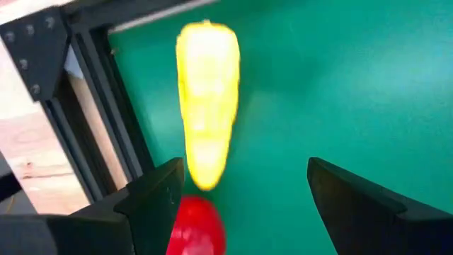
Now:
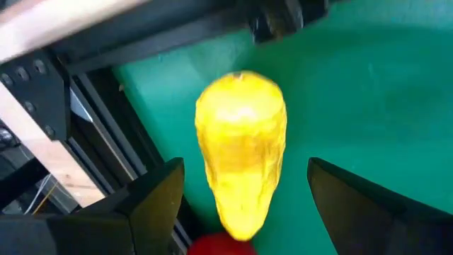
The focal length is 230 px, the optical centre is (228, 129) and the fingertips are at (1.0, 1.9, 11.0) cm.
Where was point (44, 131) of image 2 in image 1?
[30, 91]
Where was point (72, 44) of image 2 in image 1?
[79, 5]
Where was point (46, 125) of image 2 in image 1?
[34, 84]
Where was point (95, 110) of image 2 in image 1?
[88, 67]
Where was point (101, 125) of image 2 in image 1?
[91, 82]
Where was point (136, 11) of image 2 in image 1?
out of view
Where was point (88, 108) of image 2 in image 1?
[82, 64]
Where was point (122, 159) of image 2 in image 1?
[105, 123]
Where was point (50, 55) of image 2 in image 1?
[61, 13]
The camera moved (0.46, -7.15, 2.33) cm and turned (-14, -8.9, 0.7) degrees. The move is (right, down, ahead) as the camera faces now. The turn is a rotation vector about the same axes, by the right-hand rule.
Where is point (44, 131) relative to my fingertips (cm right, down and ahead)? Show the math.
Same point in image 1: (30, 91)
Lens distortion: small
Corrected for the turn = (30, 91) rotated by (14, 8.9, -0.7) degrees = (74, 40)
Shift in y = 40 - 131 = -91 px
Pixels from centre = 40 - 129 = -89 px
Depth = (focal length * move down - pixels from centre * move ahead) / shift = (230 * (-7.15) - (-89) * 2.33) / (-91) = (-1644.5 - (-207.37)) / (-91) = -1437.13 / (-91) = 15.8 cm
Right of the camera = (x - centre x) * depth / focal length = (44 - 228) * 15.8 / 230 = -12.6 cm
Down from the camera = (y - centre y) * depth / focal length = (131 - 129) * 15.8 / 230 = 0.1 cm
Offset = (right, down, depth) - fingertips = (-12.6, 0.1, 15.8) - (1.0, 1.9, 11.0) = (-13.6, -1.8, 4.8) cm
Between the fingers? no
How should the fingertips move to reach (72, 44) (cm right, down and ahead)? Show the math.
Same point in image 1: (79, 5)
Lens distortion: small
Corrected for the turn = (79, 5) rotated by (14, 8.9, -0.7) degrees = (103, -61)
Shift in y = -61 - 44 = -105 px
Pixels from centre = -61 - 129 = -190 px
Depth = (focal length * move down - pixels from centre * move ahead) / shift = (230 * (-7.15) - (-190) * 2.33) / (-105) = (-1644.5 - (-442.7)) / (-105) = -1201.8 / (-105) = 11.4 cm
Right of the camera = (x - centre x) * depth / focal length = (72 - 228) * 11.4 / 230 = -7.7 cm
Down from the camera = (y - centre y) * depth / focal length = (44 - 129) * 11.4 / 230 = -4.2 cm
Offset = (right, down, depth) - fingertips = (-7.7, -4.2, 11.4) - (1.0, 1.9, 11.0) = (-8.7, -6.1, 0.4) cm
Between the fingers? no
